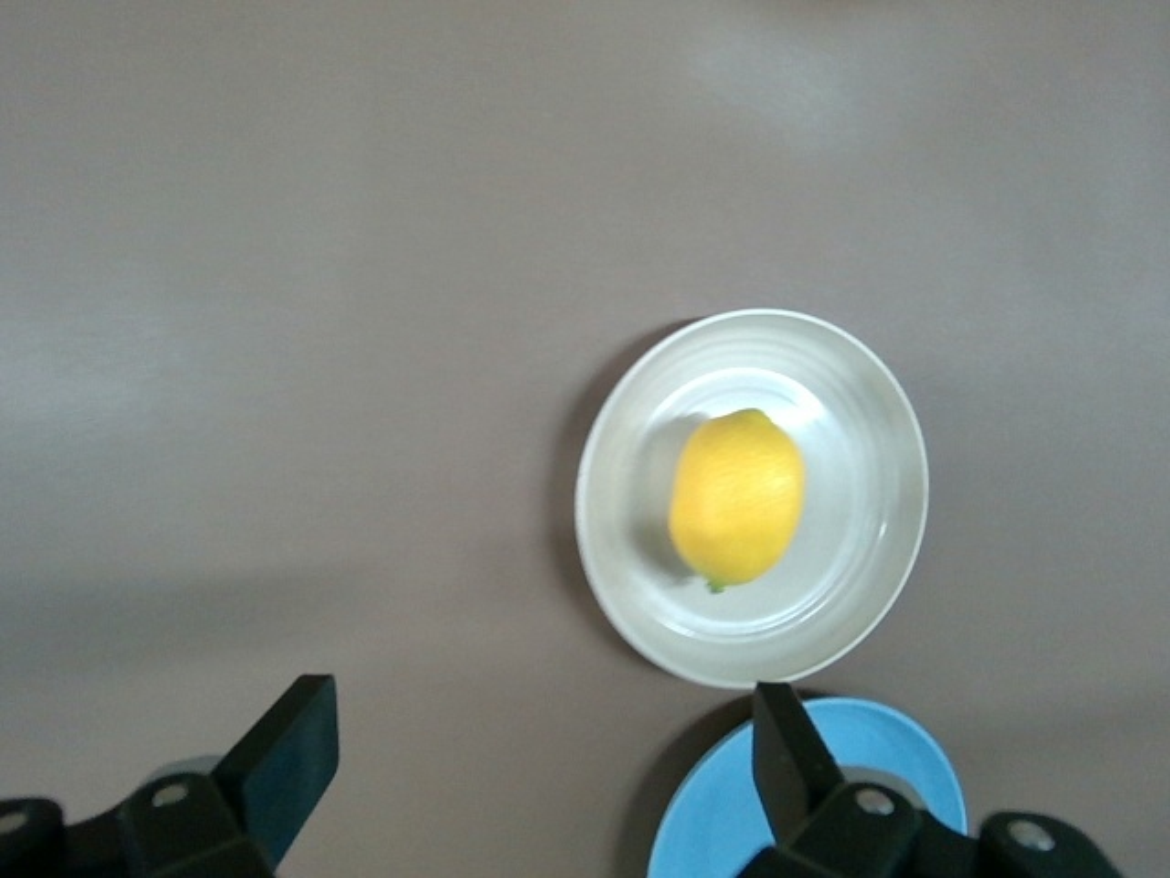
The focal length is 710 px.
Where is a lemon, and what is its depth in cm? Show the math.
Position in the image: (737, 502)
Endpoints: (736, 412), (736, 584)
Size in pixels = 584 - 412 = 172 px
Real size ≈ 8.1 cm
Depth = focal length * real size / size in pixels = 710 * 8.1 / 172 = 33.4 cm
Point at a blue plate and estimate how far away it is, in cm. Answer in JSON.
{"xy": [713, 831], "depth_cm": 38.9}
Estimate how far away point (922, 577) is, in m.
0.417
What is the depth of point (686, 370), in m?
0.360
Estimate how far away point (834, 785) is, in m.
0.114
